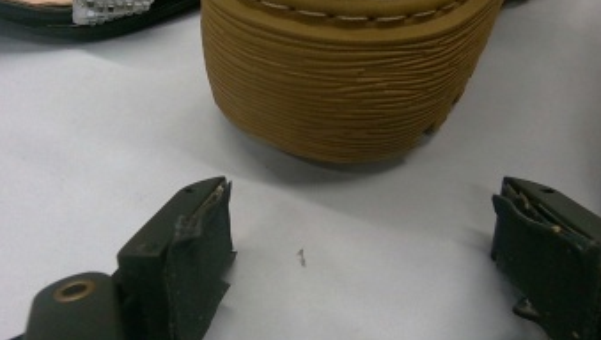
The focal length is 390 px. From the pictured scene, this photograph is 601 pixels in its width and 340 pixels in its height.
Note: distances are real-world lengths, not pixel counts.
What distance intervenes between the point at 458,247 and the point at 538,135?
5.7cm

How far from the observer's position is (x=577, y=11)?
17.6 centimetres

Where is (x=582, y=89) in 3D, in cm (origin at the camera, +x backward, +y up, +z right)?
(-14.2, 3.1, 11.0)

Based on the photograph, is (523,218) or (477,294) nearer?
(523,218)

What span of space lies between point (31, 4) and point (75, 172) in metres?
0.09

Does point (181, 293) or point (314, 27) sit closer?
point (181, 293)

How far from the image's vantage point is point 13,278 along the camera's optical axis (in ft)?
0.35

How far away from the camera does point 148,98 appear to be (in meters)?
0.15

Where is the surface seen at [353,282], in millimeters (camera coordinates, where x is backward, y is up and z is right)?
(-101, -30, 14)

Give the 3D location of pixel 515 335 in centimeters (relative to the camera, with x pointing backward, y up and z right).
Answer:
(-8.9, -4.0, 5.2)

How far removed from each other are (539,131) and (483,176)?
0.03m

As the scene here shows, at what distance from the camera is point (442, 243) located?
0.348 feet

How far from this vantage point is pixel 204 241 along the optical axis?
0.08 m

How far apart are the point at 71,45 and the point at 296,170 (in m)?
0.13

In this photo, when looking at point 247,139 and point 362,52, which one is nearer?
point 362,52

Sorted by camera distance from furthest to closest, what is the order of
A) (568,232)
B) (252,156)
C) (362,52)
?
1. (252,156)
2. (362,52)
3. (568,232)

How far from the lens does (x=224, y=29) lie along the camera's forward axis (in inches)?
3.98

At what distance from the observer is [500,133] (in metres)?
0.13

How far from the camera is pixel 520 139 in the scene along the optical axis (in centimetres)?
12.8

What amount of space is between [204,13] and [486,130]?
0.325 feet

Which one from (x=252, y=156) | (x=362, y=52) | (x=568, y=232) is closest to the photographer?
(x=568, y=232)

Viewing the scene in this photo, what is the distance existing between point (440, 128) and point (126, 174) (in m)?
0.11

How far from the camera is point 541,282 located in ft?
0.23
